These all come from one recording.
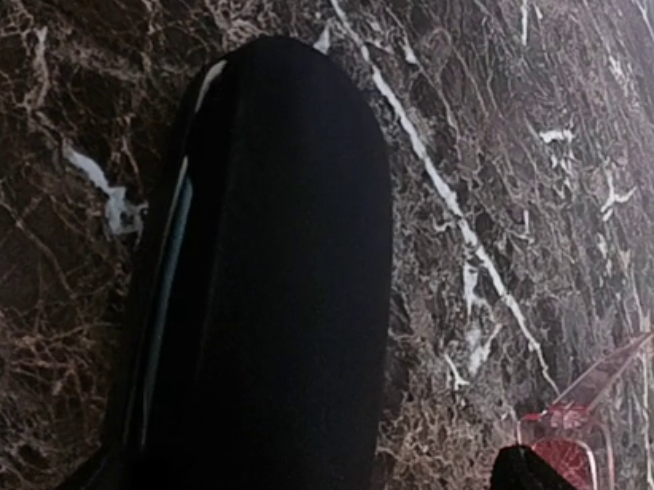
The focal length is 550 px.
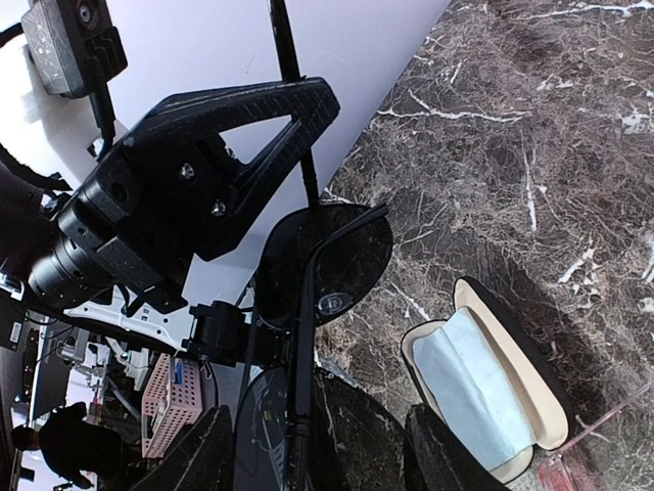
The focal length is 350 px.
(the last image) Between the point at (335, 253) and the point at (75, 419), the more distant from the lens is the point at (75, 419).
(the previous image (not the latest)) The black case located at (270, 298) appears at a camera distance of 4.6 in.
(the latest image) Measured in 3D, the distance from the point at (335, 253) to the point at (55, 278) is 6.1 in.
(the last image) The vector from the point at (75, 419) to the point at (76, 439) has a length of 7.0 in.
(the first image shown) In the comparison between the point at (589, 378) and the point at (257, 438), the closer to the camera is the point at (257, 438).
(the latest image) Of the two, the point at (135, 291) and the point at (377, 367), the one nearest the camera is the point at (135, 291).
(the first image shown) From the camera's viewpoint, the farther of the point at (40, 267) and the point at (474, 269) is the point at (474, 269).
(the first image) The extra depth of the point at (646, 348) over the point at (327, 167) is 7.3 in.
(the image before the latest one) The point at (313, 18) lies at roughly 7.3 in from the camera.
